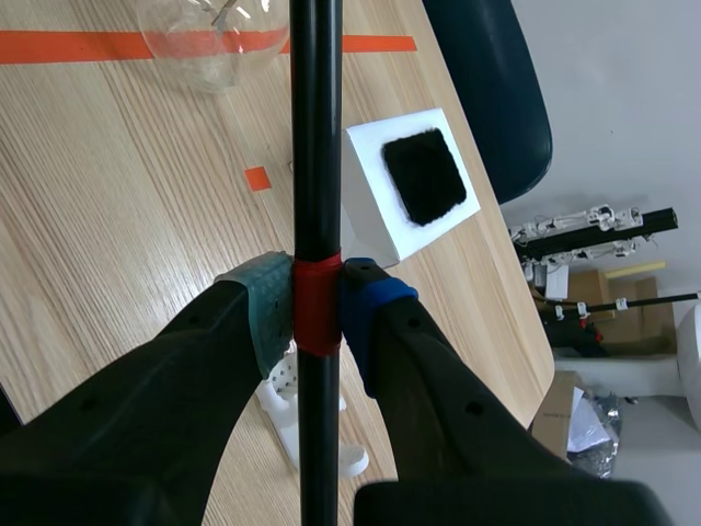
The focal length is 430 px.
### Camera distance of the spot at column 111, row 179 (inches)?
10.9

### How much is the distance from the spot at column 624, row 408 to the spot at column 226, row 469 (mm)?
2459

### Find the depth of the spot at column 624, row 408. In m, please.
2.172

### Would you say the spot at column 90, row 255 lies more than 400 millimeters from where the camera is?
No.

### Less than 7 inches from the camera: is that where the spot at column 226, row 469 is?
No.

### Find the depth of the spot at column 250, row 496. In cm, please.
30.1

